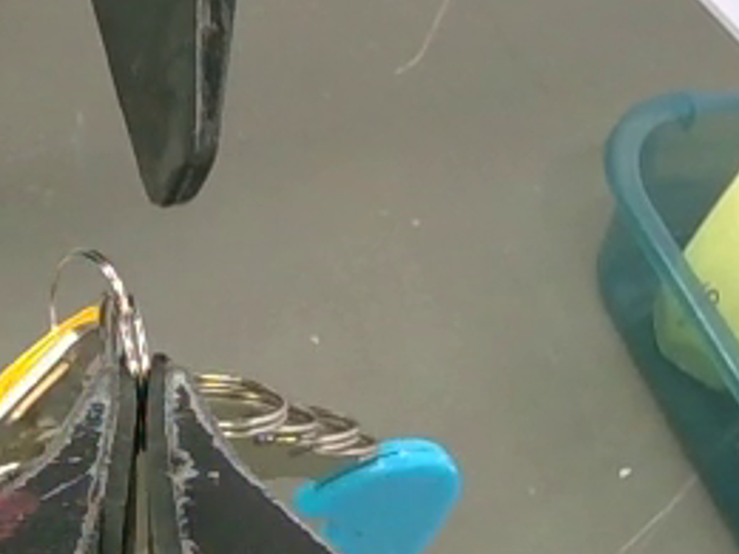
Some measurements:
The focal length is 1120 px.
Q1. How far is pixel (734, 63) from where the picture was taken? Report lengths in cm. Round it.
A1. 82 cm

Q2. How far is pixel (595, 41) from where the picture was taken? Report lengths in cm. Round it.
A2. 79 cm

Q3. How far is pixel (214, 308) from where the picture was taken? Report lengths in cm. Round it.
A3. 55 cm

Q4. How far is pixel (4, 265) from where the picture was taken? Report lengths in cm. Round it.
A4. 53 cm

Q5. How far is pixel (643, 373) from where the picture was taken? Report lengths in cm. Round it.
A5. 61 cm

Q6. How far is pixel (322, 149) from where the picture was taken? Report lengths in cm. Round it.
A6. 64 cm

